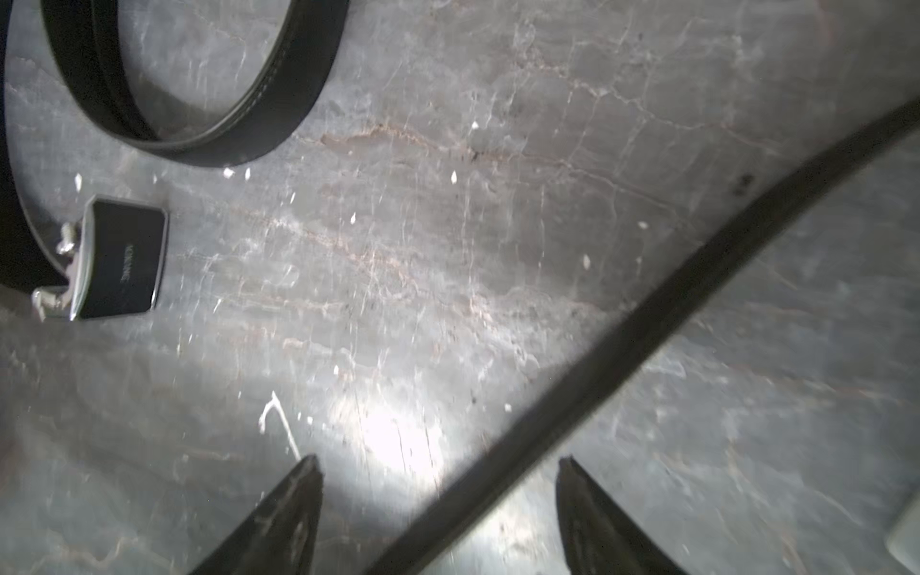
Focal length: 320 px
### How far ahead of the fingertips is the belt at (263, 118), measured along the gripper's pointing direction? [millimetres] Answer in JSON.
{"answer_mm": 108}

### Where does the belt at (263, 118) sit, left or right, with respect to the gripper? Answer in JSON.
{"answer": "left"}

